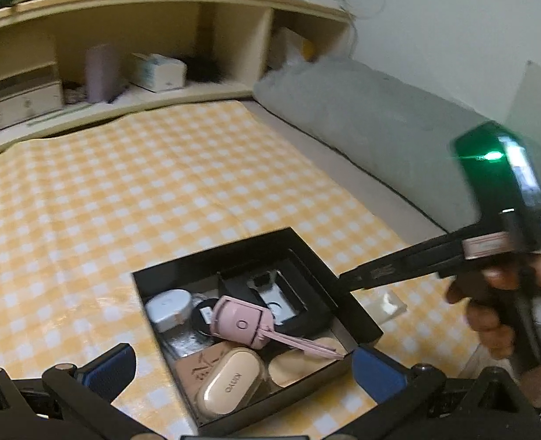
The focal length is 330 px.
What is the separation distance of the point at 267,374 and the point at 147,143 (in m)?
0.487

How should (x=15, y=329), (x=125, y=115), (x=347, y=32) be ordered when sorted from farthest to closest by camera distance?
(x=347, y=32)
(x=125, y=115)
(x=15, y=329)

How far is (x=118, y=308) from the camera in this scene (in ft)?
1.109

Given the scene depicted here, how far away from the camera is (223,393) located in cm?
23.4

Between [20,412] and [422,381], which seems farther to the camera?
[422,381]

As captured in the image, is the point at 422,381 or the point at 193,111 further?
the point at 193,111

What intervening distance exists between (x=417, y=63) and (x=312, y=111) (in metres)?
0.420

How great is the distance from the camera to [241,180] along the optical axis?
0.570 meters

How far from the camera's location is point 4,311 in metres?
0.286

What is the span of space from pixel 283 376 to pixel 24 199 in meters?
0.470

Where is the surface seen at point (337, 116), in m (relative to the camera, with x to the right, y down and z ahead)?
(0.152, -0.235, 0.705)

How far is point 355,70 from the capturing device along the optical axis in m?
0.838

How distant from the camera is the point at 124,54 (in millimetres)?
789

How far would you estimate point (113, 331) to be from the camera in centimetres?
31.3

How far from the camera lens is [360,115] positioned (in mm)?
687

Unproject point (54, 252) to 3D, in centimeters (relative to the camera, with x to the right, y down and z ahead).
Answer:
(-28.8, 3.5, 37.0)

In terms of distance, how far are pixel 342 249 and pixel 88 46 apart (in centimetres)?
82.0

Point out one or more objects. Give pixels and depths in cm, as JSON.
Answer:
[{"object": "wooden shelf", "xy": [122, 15], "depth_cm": 71.2}, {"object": "strap", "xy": [241, 323], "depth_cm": 28.8}, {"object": "grey insert", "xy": [280, 297], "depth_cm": 37.1}, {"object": "beige oval case", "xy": [230, 382], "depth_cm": 24.1}, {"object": "small white packet", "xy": [390, 303], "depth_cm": 39.8}, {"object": "black box", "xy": [214, 253], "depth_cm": 35.7}]
